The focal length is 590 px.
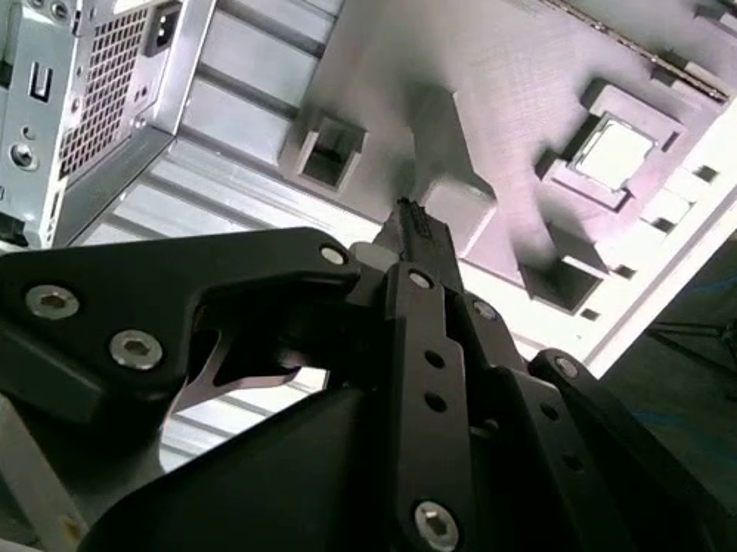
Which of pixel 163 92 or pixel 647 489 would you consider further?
pixel 163 92

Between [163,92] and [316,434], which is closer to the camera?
[316,434]

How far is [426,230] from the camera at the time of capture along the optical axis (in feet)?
0.52

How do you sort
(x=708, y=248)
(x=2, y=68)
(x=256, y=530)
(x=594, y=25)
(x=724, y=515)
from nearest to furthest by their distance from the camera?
(x=256, y=530), (x=724, y=515), (x=2, y=68), (x=594, y=25), (x=708, y=248)

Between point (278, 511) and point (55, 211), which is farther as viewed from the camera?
point (55, 211)

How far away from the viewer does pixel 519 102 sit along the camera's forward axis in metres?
0.34

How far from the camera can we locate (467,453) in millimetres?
79

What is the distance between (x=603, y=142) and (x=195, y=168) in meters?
0.25

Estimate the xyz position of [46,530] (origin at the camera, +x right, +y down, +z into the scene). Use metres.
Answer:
(-0.041, 0.032, 0.073)

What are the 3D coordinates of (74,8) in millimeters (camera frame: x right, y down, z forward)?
(-82, -75, 162)

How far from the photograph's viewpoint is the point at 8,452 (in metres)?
0.08

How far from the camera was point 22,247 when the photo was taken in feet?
0.69

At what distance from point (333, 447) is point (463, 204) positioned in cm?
15.2

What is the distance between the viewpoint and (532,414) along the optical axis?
94mm

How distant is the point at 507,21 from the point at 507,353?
0.827ft

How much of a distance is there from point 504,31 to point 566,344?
23.2 centimetres

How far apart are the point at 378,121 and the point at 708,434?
169.0 centimetres

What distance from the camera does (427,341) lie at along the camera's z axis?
101 millimetres

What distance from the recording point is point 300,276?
10.8cm

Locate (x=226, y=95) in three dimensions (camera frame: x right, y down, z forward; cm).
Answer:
(-8.4, -10.8, 34.7)

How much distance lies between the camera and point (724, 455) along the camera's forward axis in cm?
168.1

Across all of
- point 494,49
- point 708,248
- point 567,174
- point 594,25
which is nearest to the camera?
point 594,25

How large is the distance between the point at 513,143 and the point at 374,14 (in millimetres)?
109
